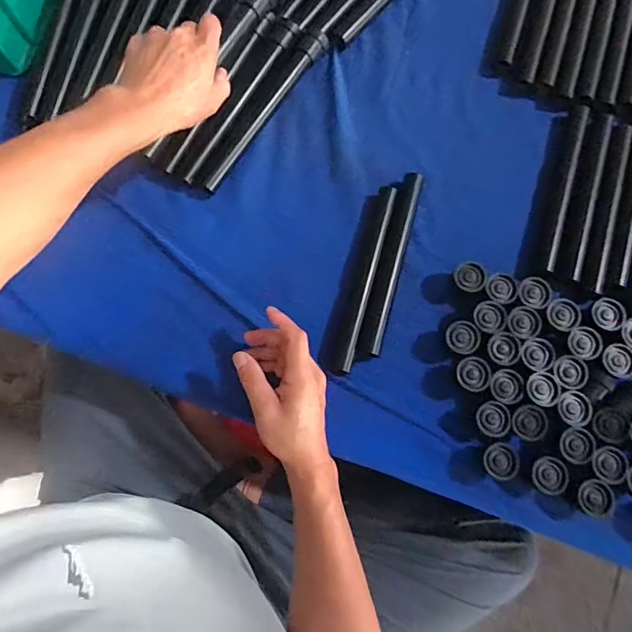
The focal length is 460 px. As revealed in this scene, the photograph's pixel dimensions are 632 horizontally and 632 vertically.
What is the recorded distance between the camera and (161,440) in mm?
582

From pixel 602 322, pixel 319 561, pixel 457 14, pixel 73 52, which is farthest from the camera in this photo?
pixel 457 14

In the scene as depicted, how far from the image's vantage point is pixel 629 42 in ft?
1.884

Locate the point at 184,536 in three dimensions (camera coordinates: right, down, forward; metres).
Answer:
(-0.128, 0.215, 0.445)

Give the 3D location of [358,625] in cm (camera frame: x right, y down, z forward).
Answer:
(3.7, 27.5, 40.6)

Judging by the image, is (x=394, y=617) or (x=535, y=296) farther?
(x=394, y=617)

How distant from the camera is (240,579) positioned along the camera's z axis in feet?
1.450

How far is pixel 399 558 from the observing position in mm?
640

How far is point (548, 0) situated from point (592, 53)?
0.092m

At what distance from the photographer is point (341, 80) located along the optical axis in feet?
1.887

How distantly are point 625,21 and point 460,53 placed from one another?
212 millimetres

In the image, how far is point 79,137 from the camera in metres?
0.379

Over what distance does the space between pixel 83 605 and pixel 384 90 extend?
1.958 ft

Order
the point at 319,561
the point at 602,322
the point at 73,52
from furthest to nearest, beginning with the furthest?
the point at 73,52 > the point at 602,322 > the point at 319,561

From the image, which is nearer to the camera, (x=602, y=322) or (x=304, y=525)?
(x=304, y=525)

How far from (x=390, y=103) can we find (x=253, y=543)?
56.6 cm

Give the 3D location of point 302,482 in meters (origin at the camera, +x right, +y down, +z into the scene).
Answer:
(-0.012, 0.156, 0.426)

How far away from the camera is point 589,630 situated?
100.4 cm

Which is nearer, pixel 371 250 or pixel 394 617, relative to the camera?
pixel 371 250

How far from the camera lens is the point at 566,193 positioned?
1.719ft

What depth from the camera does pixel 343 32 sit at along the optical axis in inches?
22.75

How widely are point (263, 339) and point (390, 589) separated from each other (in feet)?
1.417

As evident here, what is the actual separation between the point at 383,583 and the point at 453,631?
0.105 m
